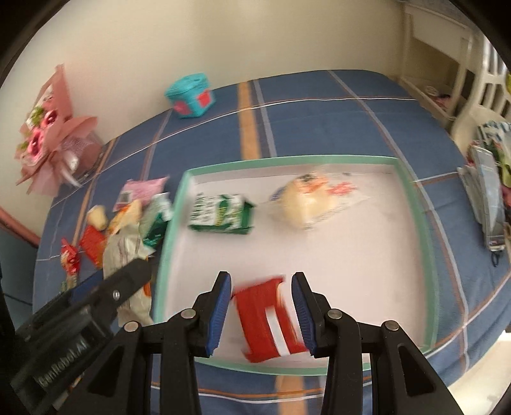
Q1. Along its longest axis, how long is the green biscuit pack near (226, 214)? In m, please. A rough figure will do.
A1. 0.07 m

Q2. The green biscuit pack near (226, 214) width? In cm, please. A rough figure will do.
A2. 4 cm

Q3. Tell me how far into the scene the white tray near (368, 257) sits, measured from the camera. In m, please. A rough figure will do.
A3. 0.19 m

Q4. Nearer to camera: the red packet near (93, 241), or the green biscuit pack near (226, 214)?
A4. the green biscuit pack

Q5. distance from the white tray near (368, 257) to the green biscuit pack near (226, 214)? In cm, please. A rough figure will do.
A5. 16 cm

